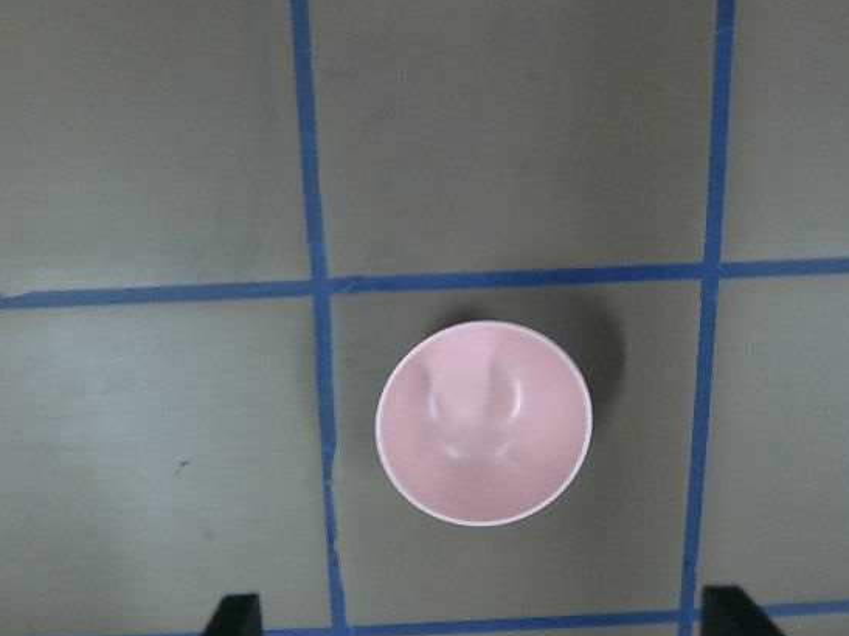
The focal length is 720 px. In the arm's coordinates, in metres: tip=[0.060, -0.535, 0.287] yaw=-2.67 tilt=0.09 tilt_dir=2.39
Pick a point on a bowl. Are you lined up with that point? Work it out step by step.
Bowl: pixel (483, 424)
Where the gripper would land: (432, 354)
Offset right in the picture ≈ 0.031 m
Offset up in the picture ≈ -0.047 m
Picture right, in the arm's axes = (cos(yaw), sin(yaw)) = (cos(-2.67), sin(-2.67)) = (-0.891, -0.454)
Picture up, in the arm's axes = (-sin(yaw), cos(yaw)) = (0.454, -0.891)
Move = offset right × picture right + offset up × picture up = 0.031 × (-0.891, -0.454) + (-0.047) × (0.454, -0.891) = (-0.049, 0.028) m
Goal = tip + move = (0.060, -0.535) + (-0.049, 0.028) = (0.011, -0.507) m
Length of the move = √((-0.049)² + 0.028²) = 0.056 m
Lined up (within 0.02 m)? 0.056 ≥ 0.02, so no
